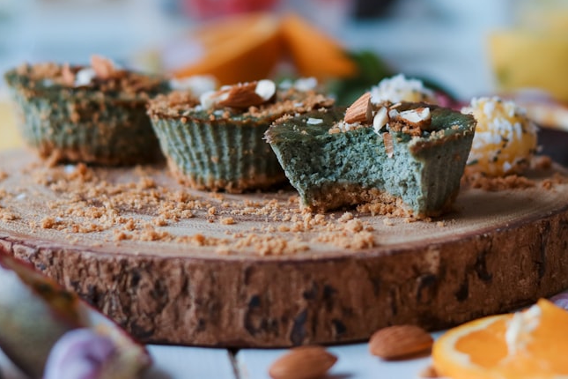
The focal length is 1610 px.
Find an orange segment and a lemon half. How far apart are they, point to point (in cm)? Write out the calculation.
Orange segment: pixel (237, 49), depth ≈ 70.8 cm
Lemon half: pixel (560, 60), depth ≈ 71.5 cm
Gap in the image plane ≈ 14.3 cm
Depth gap = 71.5 - 70.8 = 0.7 cm
Straight-line distance = √(gap in the image plane² + depth gap²) = √(14.3² + 0.7²) = 14.3 cm
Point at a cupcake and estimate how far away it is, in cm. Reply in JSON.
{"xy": [375, 155], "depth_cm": 48.7}
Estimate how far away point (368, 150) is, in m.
0.488
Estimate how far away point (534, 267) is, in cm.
48.5
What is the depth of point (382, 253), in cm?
46.3
